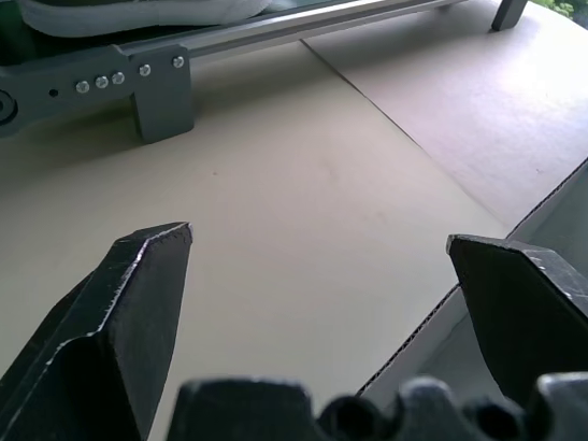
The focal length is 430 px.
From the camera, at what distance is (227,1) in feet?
0.88

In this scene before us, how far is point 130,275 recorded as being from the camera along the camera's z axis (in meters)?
0.07

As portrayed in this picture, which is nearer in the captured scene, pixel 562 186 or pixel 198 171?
pixel 562 186

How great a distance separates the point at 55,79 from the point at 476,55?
0.38 metres

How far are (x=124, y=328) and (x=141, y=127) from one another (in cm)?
23.2

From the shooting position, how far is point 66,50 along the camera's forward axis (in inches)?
9.05

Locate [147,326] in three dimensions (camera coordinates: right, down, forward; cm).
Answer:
(-2.5, 1.8, 7.2)

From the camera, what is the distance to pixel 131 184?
0.26 metres

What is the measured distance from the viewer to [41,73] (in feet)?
0.69

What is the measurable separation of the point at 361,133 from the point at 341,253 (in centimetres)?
12.0

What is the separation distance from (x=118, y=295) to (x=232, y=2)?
10.13 inches

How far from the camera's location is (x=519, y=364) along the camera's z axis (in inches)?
3.02

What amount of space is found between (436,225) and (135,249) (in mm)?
216

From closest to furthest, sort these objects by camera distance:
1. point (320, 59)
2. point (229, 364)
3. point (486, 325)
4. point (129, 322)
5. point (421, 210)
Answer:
point (129, 322) → point (486, 325) → point (229, 364) → point (421, 210) → point (320, 59)

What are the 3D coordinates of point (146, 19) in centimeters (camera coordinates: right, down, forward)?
(-8.6, -11.8, 24.7)

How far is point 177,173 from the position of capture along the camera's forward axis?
0.27 m

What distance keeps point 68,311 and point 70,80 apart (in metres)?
0.20

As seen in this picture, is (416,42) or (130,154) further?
(416,42)

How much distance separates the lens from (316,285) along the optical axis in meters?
0.22

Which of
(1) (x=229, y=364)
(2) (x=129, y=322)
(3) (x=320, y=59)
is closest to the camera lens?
(2) (x=129, y=322)

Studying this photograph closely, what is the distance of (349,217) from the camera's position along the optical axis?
0.845ft

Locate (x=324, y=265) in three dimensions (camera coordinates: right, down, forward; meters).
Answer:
(0.016, 0.024, 0.230)

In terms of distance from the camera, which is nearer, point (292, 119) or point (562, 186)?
point (562, 186)
